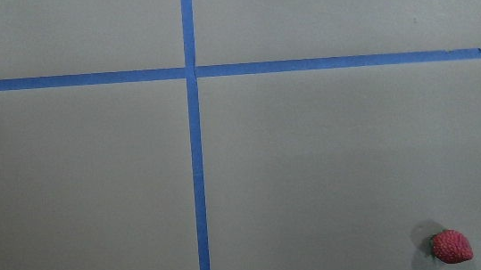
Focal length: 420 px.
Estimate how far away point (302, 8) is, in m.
0.374
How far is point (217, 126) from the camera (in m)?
0.382
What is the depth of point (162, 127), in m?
0.382
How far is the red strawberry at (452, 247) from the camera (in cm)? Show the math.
Actual size: about 2.9 cm
Endpoints: (452, 230), (452, 263)
Size in the image = 263 - 230 = 33 px
Distance = focal length * actual size / size in the image = 420 * 2.9 / 33 = 36.9 cm
